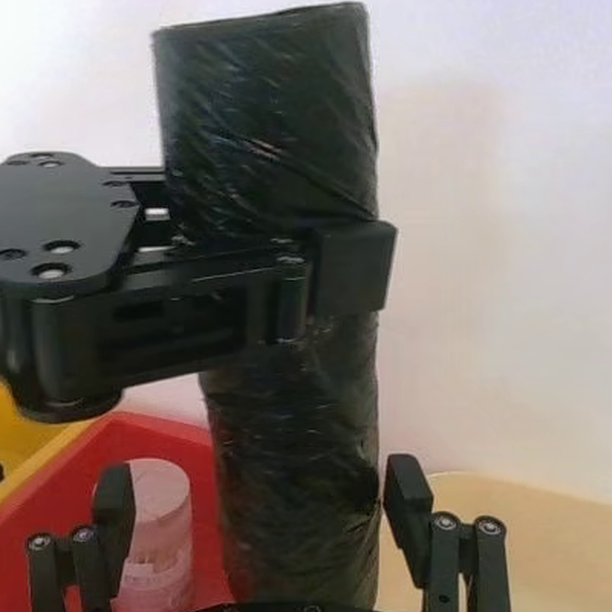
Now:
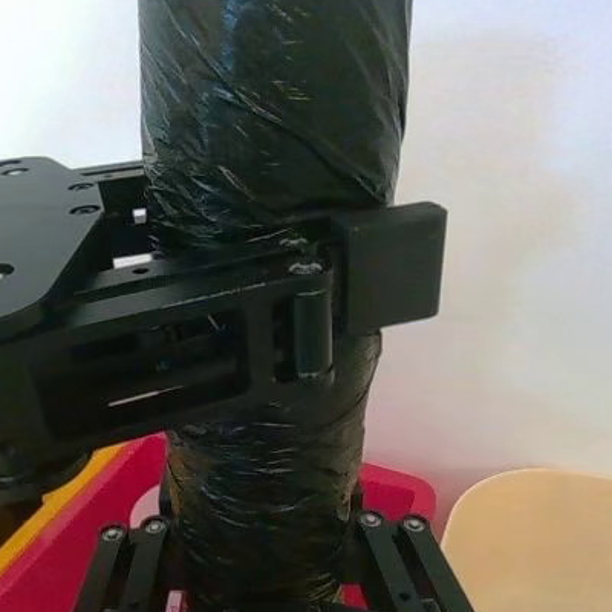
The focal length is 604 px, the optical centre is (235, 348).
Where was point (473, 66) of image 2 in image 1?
[434, 106]
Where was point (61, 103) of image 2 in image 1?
[55, 96]
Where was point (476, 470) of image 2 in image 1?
hidden
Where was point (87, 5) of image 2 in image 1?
[89, 8]
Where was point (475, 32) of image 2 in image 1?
[438, 77]
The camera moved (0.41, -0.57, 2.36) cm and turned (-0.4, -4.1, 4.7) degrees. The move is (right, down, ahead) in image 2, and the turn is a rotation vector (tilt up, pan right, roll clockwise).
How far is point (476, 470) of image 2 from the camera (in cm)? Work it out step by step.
Same point in image 1: hidden, so can't triangulate
Estimated depth ≈ 32.7 cm
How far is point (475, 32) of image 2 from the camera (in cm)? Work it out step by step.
Same point in image 1: (438, 77)
Lens distortion: small
Corrected for the turn = (438, 77) rotated by (0.4, 4.1, -4.7) degrees = (464, 47)
Shift in y = 47 − 32 = 15 px
Pixels from centre = 47 − 348 = -301 px
Depth = (focal length × move down − pixels from centre × move ahead) ÷ shift = (604 × (-0.57) − (-301) × 2.36) ÷ 15 = (-344.28 − (-710.36)) ÷ 15 = 366.08 ÷ 15 = 24.4 cm
